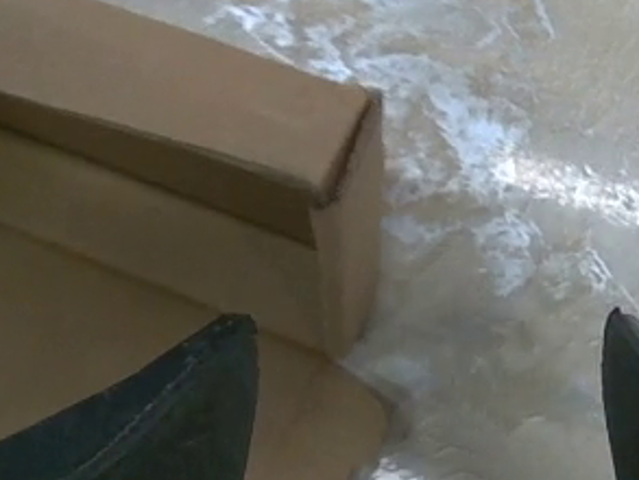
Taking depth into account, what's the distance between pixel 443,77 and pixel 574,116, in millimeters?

~36 millimeters

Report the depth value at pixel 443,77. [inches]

~8.8 inches

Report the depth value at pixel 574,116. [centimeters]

~21.7 centimeters

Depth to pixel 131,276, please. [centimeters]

~22.9 centimeters

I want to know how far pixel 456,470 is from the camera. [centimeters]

~22.0 centimeters

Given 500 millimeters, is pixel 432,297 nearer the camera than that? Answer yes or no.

yes

